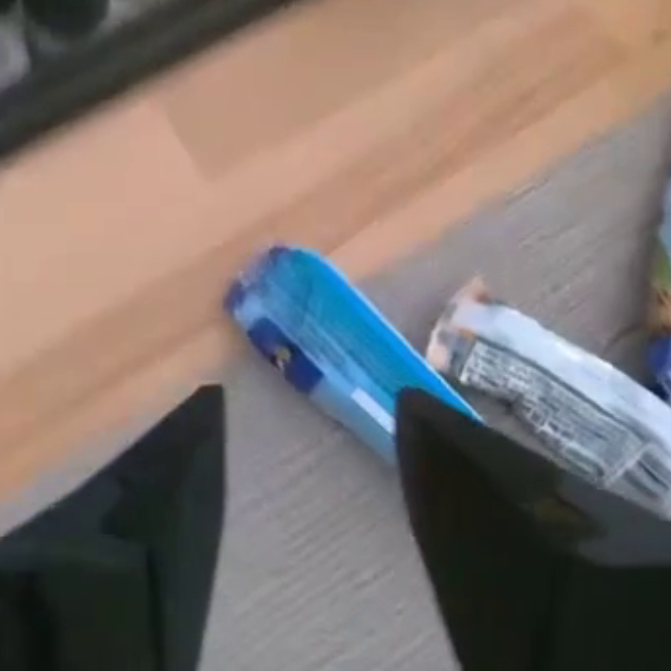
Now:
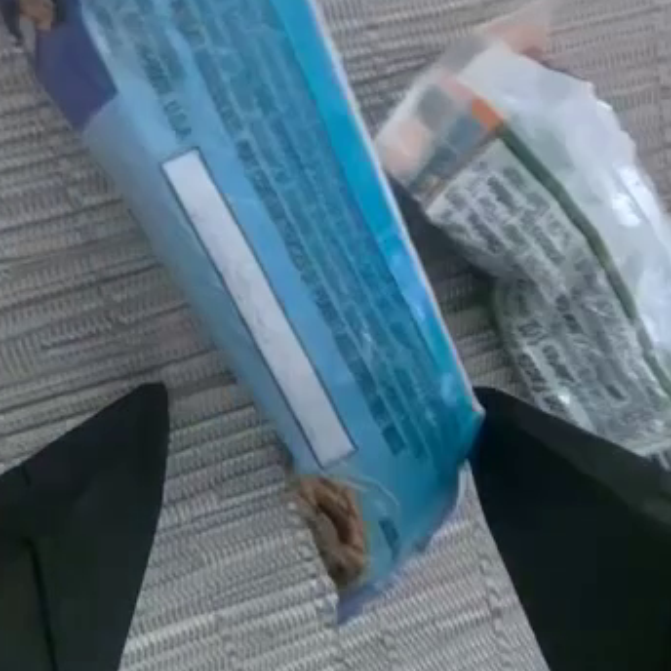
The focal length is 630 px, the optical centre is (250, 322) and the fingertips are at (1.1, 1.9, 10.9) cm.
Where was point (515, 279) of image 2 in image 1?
[515, 397]
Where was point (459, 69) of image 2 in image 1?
[449, 319]
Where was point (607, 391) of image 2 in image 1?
[595, 435]
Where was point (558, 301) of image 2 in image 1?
[540, 399]
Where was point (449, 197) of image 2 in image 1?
[467, 371]
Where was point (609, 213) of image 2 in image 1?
[541, 356]
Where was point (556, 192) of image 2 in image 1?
[513, 353]
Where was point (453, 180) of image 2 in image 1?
[466, 363]
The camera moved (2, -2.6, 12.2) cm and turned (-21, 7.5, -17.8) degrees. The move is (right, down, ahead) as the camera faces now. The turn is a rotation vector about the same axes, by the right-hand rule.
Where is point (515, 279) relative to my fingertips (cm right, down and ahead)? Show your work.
Same point in image 1: (515, 397)
Lens distortion: small
Without the rotation = (515, 397) rotated by (21, -7.5, 17.8) degrees = (425, 231)
Shift in x = 425 − 515 = -90 px
Pixels from centre = 425 − 250 = 175 px
Depth = (focal length × move right − pixels from centre × move ahead) ÷ shift = (630 × 2 − 175 × 12.2) ÷ (-90) = (1260 − 2135) ÷ (-90) = -875 ÷ (-90) = 9.7 cm
Right of the camera = (x − centre x) × depth ÷ focal length = (515 − 250) × 9.7 ÷ 630 = 4.1 cm
Down from the camera = (y − centre y) × depth ÷ focal length = (279 − 322) × 9.7 ÷ 630 = -0.7 cm
Offset = (right, down, depth) − fingertips = (4.1, -0.7, 9.7) − (1.1, 1.9, 10.9) = (3.0, -2.6, -1.2) cm
Is that point where the fingertips would close? no
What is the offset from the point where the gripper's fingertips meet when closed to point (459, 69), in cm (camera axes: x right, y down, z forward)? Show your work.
Same point in image 1: (449, 319)
Lens distortion: small
Without the rotation = (449, 319) rotated by (21, -7.5, 17.8) degrees = (398, 137)
Shift in y = 137 − 69 = 68 px
Pixels from centre = 137 − 322 = -185 px
Depth = (focal length × move down − pixels from centre × move ahead) ÷ shift = (630 × (-2.6) − (-185) × 12.2) ÷ 68 = (-1638 − (-2257)) ÷ 68 = 619 ÷ 68 = 9.1 cm
Right of the camera = (x − centre x) × depth ÷ focal length = (459 − 250) × 9.1 ÷ 630 = 3.0 cm
Down from the camera = (y − centre y) × depth ÷ focal length = (69 − 322) × 9.1 ÷ 630 = -3.7 cm
Offset = (right, down, depth) − fingertips = (3.0, -3.7, 9.1) − (1.1, 1.9, 10.9) = (1.9, -5.6, -1.8) cm
Is that point where the fingertips would close? no
